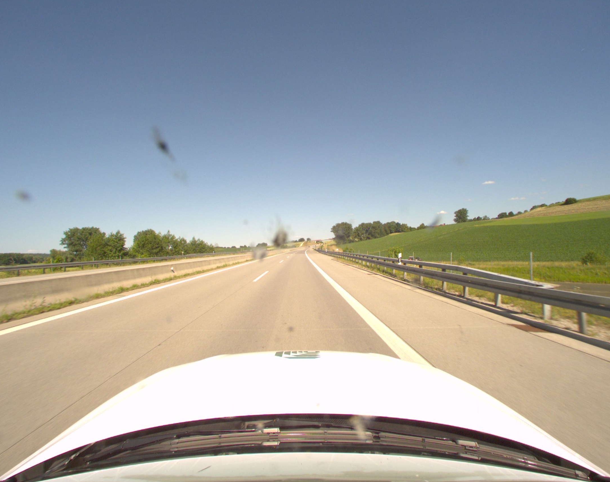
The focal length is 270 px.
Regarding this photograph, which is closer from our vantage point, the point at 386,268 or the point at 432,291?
the point at 432,291

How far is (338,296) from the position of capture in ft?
28.6

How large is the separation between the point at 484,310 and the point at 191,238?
71.4m

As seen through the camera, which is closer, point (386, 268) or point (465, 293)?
point (465, 293)

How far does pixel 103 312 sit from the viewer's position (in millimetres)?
6584

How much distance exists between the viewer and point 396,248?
33.0 meters

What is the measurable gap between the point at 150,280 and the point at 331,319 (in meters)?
10.1

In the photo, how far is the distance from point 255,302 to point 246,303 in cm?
27

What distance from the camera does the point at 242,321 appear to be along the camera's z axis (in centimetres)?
570

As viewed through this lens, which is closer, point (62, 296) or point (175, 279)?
point (62, 296)

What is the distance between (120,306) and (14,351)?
129 inches

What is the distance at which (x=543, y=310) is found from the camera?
19.0ft

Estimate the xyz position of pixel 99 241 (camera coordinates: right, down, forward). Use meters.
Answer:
(-27.44, 0.02, 35.28)

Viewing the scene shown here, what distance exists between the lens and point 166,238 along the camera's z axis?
4951 cm

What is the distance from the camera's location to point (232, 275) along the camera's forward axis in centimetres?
1632

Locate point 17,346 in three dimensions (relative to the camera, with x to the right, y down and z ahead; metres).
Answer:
(-4.66, 1.70, 4.21)

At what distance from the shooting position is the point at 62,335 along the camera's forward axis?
4.82 metres

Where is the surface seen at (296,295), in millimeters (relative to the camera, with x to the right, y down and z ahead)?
(-316, 1752, 8885)

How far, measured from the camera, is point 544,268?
63517 millimetres

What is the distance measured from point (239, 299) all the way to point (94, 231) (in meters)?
38.9

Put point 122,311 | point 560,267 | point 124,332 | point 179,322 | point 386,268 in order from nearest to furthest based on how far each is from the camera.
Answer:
point 124,332 → point 179,322 → point 122,311 → point 386,268 → point 560,267

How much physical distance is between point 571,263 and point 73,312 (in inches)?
3885

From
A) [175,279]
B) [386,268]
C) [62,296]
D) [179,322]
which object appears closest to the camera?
[179,322]
